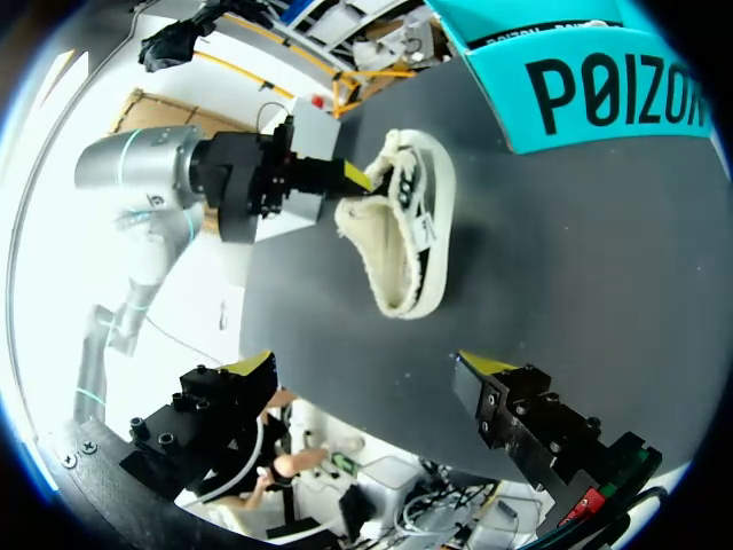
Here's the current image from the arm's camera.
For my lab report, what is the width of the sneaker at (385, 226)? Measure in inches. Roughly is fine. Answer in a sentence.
The sneaker at (385, 226) has a width of 5 inches.
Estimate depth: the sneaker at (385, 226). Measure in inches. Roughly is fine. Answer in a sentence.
Along the camera's viewing axis, the sneaker at (385, 226) is 11 inches out.
